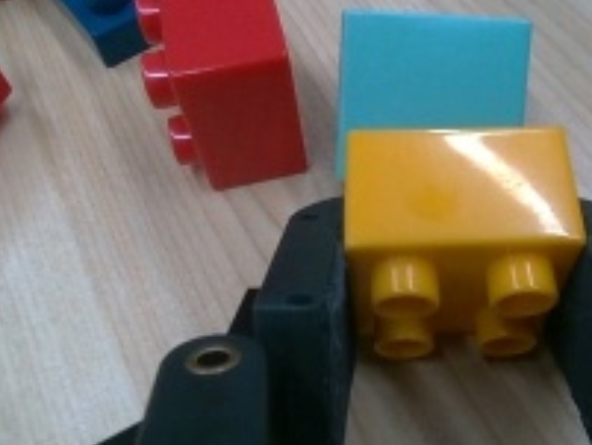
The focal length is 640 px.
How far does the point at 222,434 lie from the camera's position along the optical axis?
0.190 feet

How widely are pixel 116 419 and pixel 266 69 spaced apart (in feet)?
0.200

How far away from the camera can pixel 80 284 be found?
0.121m

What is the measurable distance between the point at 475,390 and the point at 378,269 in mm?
39

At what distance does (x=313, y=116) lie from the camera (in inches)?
5.33

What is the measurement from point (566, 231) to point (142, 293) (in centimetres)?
7.6

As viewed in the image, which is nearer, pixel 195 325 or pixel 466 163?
pixel 466 163

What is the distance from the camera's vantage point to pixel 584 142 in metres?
0.125

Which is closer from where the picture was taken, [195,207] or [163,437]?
[163,437]

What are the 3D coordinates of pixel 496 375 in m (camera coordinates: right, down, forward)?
(0.033, 0.026, 0.103)

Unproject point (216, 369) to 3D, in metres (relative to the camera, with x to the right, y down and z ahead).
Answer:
(-0.008, 0.015, 0.067)

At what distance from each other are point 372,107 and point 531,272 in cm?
4.7

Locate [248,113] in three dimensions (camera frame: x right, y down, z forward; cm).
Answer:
(-0.8, -1.9, 11.3)

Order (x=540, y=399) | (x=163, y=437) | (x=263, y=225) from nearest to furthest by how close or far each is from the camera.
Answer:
1. (x=163, y=437)
2. (x=540, y=399)
3. (x=263, y=225)

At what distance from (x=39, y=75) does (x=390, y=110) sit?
0.271 ft

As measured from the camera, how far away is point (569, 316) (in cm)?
7.9

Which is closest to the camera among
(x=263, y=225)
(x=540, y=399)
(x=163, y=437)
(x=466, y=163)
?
(x=163, y=437)

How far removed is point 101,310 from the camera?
118mm

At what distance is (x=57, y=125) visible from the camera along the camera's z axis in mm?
141

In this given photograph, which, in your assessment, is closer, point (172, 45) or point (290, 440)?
point (290, 440)

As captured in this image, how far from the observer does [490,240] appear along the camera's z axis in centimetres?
7.3

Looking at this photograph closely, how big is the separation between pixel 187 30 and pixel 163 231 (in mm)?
38

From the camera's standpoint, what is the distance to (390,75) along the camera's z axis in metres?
0.109
